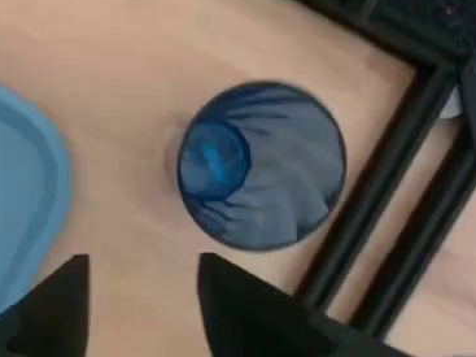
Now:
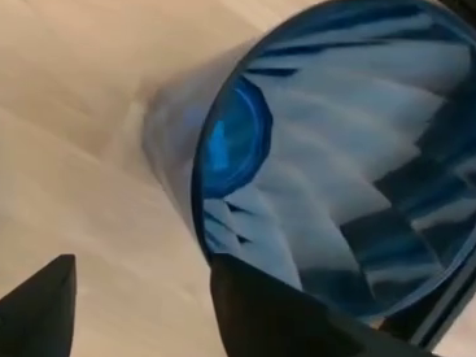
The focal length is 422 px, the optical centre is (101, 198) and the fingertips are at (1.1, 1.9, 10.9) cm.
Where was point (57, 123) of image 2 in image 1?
[120, 141]
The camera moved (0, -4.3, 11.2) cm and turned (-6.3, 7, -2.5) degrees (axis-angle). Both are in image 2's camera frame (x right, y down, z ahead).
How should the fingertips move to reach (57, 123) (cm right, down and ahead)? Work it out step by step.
Same point in image 1: (120, 141)
Lens distortion: small
Corrected for the turn = (120, 141) rotated by (6.3, -7, 2.5) degrees = (72, 92)
Disparity in y = 92 - 123 = -31 px
Pixels from centre = 92 - 198 = -106 px
Depth = (focal length * move down - pixels from centre * move ahead) / disparity = (422 * (-4.3) - (-106) * 11.2) / (-31) = (-1814.6 - (-1187.2)) / (-31) = -627.4 / (-31) = 20.2 cm
Right of the camera = (x - centre x) * depth / focal length = (57 - 101) * 20.2 / 422 = -2.1 cm
Down from the camera = (y - centre y) * depth / focal length = (123 - 198) * 20.2 / 422 = -3.6 cm
Offset = (right, down, depth) - fingertips = (-2.1, -3.6, 20.2) - (1.1, 1.9, 10.9) = (-3.2, -5.5, 9.3) cm
If I closed now, would that point be between the fingertips? no
